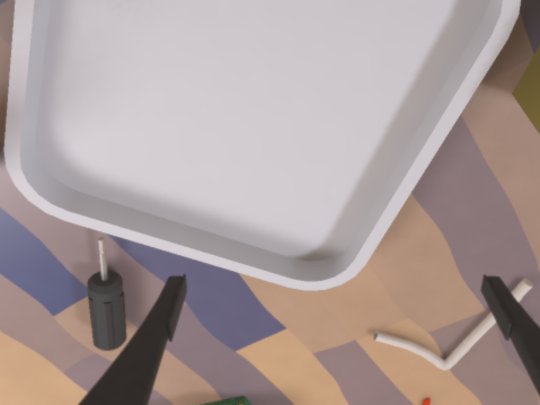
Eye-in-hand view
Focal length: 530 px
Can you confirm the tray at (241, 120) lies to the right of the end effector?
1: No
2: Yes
1

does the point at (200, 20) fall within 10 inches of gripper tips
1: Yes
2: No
1

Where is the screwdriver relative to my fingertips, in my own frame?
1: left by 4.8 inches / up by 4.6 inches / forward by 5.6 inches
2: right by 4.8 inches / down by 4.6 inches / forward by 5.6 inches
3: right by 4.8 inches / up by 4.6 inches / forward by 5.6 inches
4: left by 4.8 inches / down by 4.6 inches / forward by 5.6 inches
4

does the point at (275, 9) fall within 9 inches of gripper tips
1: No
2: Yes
2

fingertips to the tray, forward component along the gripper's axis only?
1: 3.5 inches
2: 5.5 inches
2

